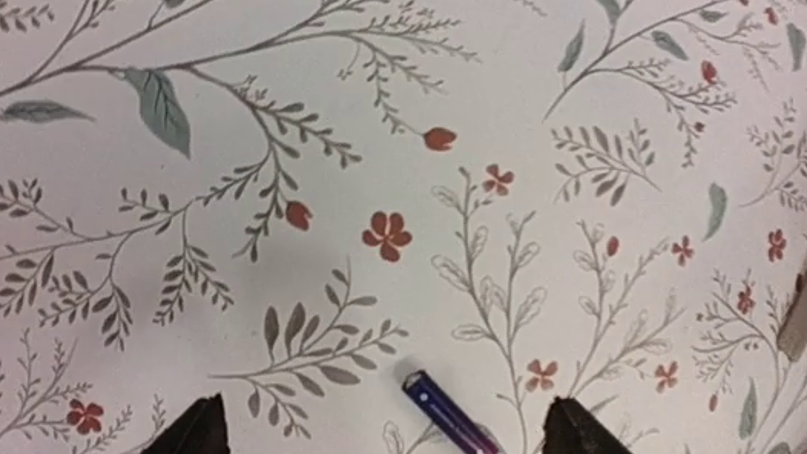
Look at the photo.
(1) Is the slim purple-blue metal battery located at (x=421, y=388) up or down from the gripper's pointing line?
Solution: down
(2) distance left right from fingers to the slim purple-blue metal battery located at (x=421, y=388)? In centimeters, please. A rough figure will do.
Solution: right: 1 centimeter
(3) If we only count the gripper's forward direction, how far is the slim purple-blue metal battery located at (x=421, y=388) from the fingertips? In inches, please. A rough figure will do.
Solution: approx. 2 inches
